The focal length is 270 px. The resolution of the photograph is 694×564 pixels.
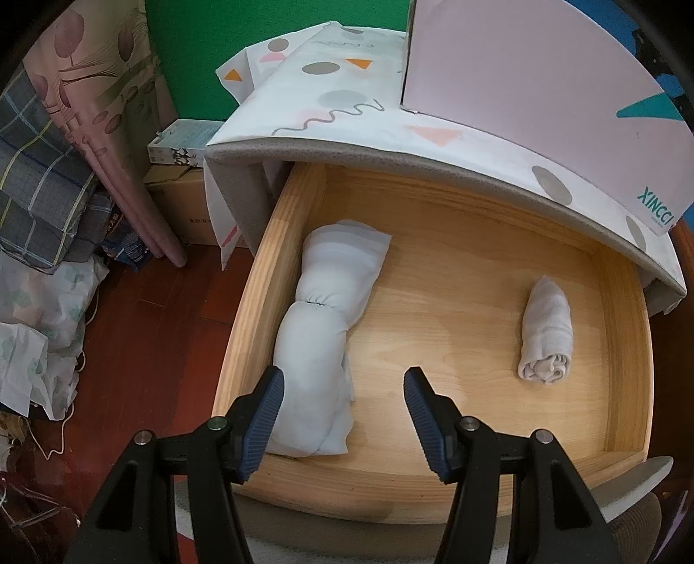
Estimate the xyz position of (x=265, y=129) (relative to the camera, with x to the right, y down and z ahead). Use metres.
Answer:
(-0.042, -0.092, 0.119)

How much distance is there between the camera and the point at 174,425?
455mm

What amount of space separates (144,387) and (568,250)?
85.8 cm

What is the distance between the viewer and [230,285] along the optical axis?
578 mm

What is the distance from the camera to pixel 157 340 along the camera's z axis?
0.53 meters

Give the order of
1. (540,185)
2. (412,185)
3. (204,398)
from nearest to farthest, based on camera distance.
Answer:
1. (540,185)
2. (412,185)
3. (204,398)

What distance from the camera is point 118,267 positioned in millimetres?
605

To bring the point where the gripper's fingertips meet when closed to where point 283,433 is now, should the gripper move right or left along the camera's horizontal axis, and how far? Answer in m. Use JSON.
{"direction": "left", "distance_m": 0.037}

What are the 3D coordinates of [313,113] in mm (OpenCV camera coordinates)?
(-17, -106, 125)

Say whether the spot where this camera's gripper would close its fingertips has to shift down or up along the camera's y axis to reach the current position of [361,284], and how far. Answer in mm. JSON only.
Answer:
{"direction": "up", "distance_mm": 45}

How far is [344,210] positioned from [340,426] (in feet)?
0.67

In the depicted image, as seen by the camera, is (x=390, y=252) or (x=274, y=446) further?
(x=390, y=252)

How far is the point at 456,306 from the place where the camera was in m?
0.23

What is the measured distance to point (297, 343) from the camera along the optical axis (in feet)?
0.53

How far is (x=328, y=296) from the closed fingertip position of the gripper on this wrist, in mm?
56

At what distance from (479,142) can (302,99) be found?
110 mm

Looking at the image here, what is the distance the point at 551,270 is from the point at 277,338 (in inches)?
12.13

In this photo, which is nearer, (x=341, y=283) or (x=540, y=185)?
(x=540, y=185)

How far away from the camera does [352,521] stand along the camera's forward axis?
0.11 metres

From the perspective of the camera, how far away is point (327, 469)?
0.17 metres

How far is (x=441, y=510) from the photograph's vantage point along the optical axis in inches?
4.24

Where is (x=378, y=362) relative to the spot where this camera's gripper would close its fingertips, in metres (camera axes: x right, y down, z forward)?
(0.029, 0.017, 0.081)

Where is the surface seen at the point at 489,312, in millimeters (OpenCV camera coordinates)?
(140, 13, 229)

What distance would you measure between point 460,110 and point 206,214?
20.98 inches

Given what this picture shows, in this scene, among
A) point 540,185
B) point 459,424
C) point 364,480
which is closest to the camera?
point 459,424

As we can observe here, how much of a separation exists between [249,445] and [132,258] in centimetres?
76.4

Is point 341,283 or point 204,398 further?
point 204,398
